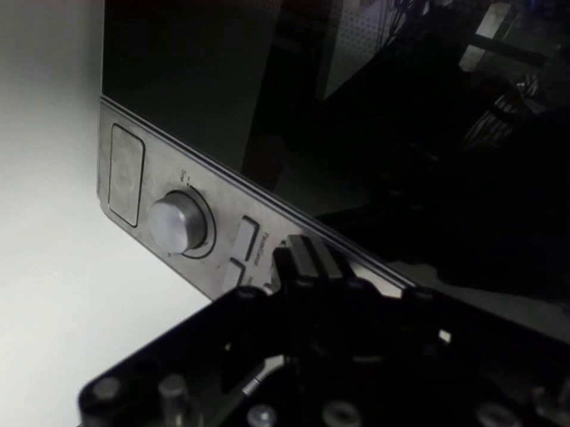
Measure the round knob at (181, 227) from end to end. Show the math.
Physical span ≈ 3.1 cm
Opposite edges: (162, 197), (195, 248)
Span in the image = √((195 − 162)² + (248 − 197)²) = 61 px
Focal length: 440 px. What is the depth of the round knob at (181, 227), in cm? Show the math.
Depth = focal length × physical span / span in the image = 440 × 3.1 / 61 = 22.4 cm
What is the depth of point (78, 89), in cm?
24.3
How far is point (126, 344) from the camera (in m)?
0.452
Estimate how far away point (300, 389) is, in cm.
8.8
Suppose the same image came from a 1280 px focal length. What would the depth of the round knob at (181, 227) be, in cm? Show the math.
Depth = focal length × physical span / span in the image = 1280 × 3.1 / 61 = 65.0 cm
